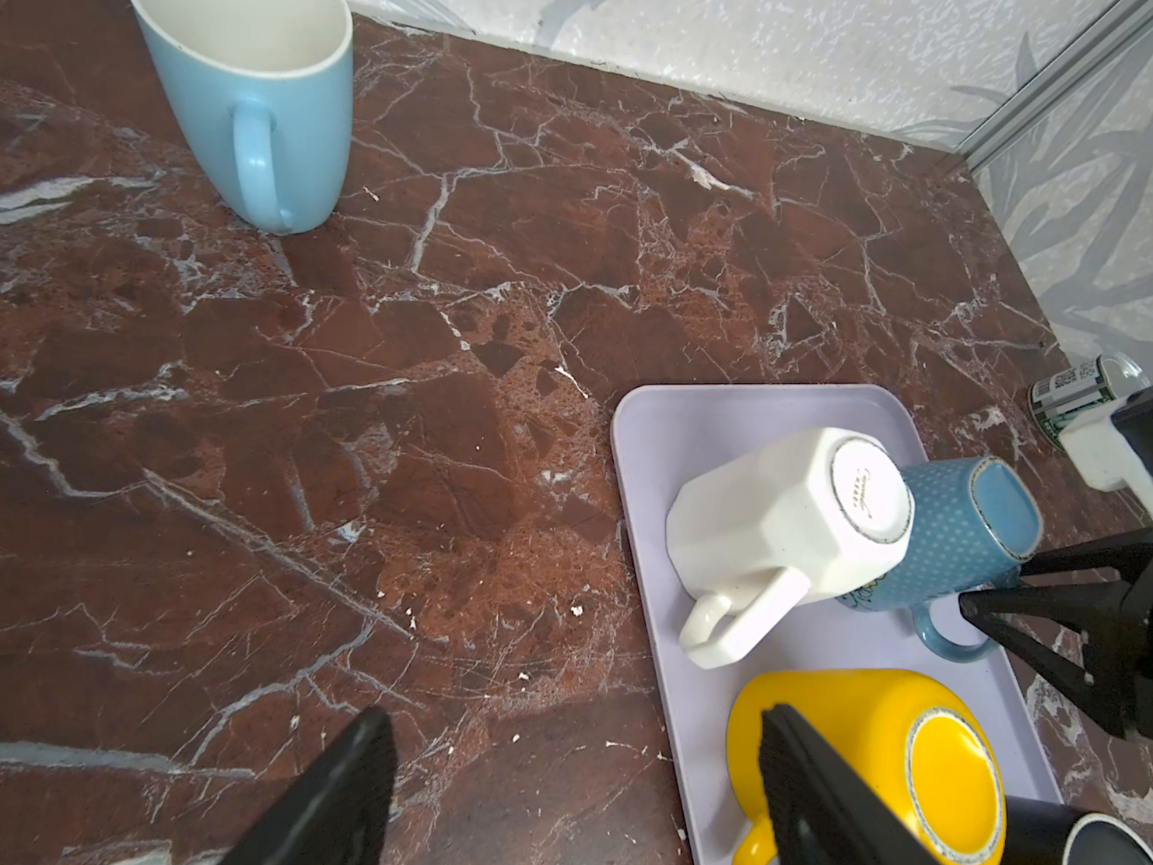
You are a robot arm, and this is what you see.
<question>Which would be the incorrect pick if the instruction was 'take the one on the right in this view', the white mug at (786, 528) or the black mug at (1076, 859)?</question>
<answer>the white mug</answer>
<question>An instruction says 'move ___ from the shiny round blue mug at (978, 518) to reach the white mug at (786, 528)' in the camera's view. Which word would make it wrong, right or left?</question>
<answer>right</answer>
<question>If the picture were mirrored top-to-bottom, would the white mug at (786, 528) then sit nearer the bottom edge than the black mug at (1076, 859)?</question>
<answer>yes</answer>
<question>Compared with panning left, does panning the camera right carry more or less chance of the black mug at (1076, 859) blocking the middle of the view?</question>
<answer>more</answer>
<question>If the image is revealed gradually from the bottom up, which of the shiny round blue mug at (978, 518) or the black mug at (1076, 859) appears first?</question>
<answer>the black mug</answer>
